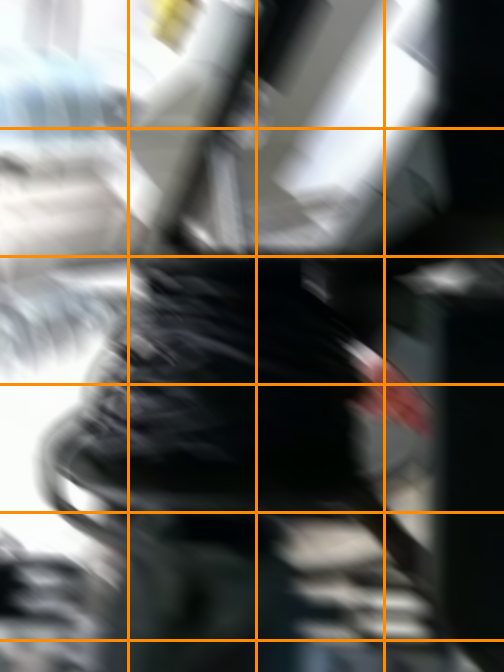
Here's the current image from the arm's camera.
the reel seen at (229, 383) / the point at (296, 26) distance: 52.4 cm
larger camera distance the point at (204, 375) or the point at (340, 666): the point at (340, 666)
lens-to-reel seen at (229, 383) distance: 9.2 cm
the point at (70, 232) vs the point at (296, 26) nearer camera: the point at (296, 26)
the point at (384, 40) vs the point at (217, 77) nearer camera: the point at (217, 77)
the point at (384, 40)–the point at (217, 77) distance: 195.5 cm
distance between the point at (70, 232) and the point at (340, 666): 283.6 cm
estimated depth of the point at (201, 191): 64.8 cm
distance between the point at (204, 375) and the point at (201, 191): 60.0 cm
